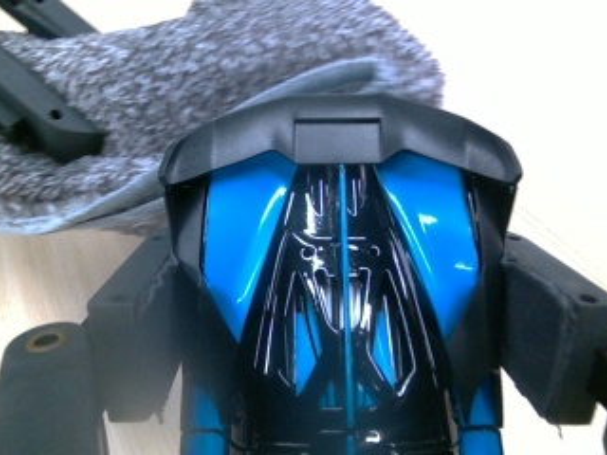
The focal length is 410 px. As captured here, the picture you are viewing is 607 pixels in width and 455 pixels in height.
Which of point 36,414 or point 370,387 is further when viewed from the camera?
point 370,387

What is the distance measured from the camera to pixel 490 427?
72mm

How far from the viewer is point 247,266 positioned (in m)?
0.076

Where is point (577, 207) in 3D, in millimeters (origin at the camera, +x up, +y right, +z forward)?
(8, 110, 167)

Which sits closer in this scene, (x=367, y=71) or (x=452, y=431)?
(x=452, y=431)

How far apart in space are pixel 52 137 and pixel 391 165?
85 mm

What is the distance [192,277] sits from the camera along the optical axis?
76 millimetres

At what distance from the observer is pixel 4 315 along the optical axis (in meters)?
0.172

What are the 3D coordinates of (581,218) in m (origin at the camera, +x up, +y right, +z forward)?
(0.003, 0.110, 0.164)

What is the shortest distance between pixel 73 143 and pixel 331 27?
0.075m

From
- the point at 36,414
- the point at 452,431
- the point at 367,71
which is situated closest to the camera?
the point at 36,414

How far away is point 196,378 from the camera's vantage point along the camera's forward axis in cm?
7.6

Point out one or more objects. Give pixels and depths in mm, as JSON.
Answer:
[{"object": "blue-and-black toy car", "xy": [344, 285], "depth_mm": 75}]

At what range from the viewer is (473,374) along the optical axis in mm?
73

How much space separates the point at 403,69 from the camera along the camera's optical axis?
0.378 ft

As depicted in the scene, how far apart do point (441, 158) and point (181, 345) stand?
0.060 m

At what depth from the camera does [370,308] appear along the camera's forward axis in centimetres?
7.4
